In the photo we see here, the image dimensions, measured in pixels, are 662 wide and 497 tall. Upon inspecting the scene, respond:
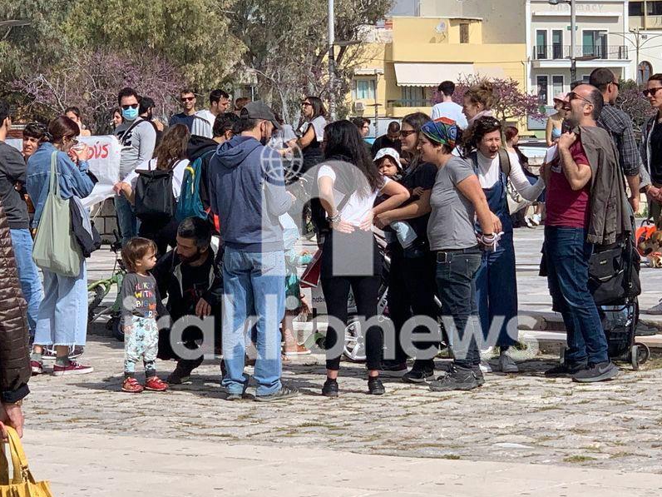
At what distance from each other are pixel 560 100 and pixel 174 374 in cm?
357

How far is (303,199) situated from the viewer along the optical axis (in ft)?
37.5

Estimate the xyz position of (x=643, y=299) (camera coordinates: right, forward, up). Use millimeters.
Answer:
(3137, 14469, -510)

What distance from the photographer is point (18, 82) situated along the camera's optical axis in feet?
208

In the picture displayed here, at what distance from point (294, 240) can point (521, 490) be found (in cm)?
550

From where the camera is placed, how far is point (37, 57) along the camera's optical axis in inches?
2535

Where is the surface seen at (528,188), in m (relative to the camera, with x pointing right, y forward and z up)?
(1.48, 10.82, 0.45)

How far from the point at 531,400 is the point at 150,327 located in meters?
2.76

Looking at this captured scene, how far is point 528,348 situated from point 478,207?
86.1 inches

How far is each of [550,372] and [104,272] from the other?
10303 millimetres

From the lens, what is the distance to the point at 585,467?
721 centimetres

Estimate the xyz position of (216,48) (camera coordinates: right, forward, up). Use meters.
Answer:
(-5.07, 63.88, 8.85)

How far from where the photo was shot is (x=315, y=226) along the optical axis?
1005 cm

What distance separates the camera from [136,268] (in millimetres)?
10406

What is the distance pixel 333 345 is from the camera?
9.84 metres

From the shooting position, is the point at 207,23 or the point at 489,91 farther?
the point at 207,23

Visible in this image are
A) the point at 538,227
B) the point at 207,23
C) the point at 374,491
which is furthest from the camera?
the point at 207,23

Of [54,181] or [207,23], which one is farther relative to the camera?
[207,23]

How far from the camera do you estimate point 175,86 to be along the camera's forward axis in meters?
63.7

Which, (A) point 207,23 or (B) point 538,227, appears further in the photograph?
(A) point 207,23

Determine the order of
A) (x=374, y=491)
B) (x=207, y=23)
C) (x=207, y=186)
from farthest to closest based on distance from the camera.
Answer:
(x=207, y=23) → (x=207, y=186) → (x=374, y=491)

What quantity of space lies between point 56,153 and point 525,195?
359 centimetres

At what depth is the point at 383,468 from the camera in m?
7.11
